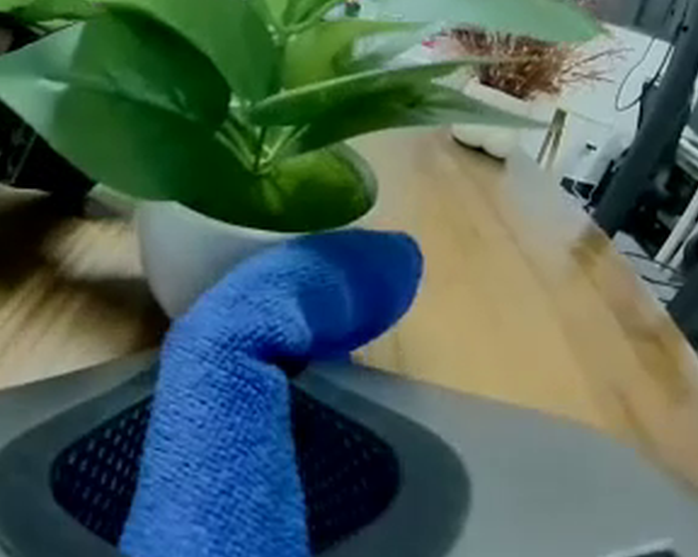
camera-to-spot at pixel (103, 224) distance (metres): 0.19
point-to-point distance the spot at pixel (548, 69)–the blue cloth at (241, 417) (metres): 0.47
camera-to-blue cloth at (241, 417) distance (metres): 0.08
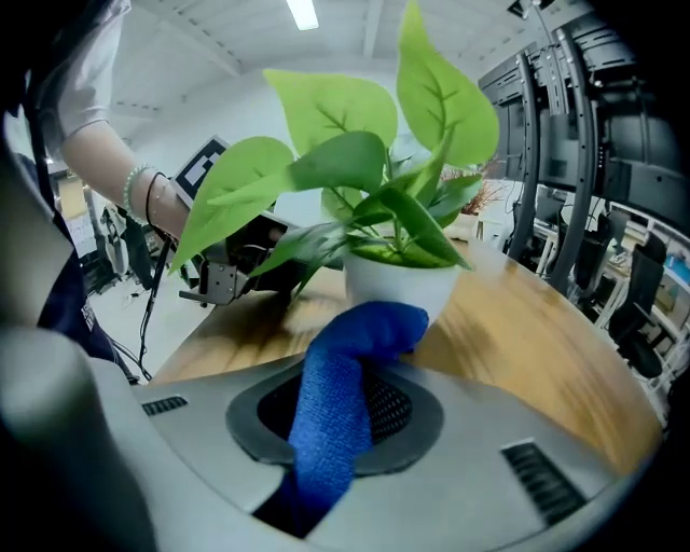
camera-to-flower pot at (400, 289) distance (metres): 0.11
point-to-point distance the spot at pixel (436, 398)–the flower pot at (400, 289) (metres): 0.07
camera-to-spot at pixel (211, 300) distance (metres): 0.13
